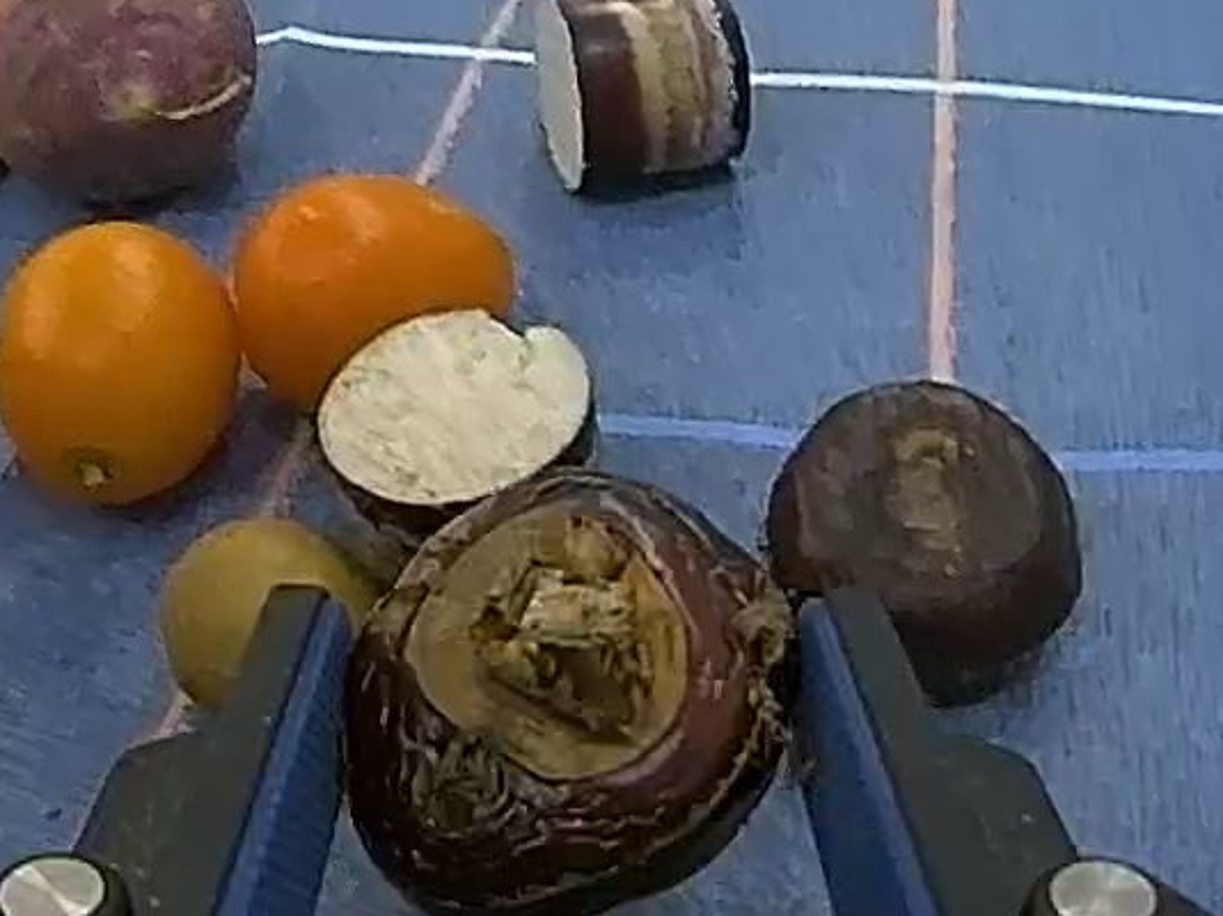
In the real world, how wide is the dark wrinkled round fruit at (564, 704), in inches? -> around 1.3in
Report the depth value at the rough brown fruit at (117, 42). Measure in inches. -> around 8.5in
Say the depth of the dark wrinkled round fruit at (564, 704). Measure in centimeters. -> around 10.5cm
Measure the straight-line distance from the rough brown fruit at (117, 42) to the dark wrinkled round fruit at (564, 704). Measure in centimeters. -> around 14.9cm
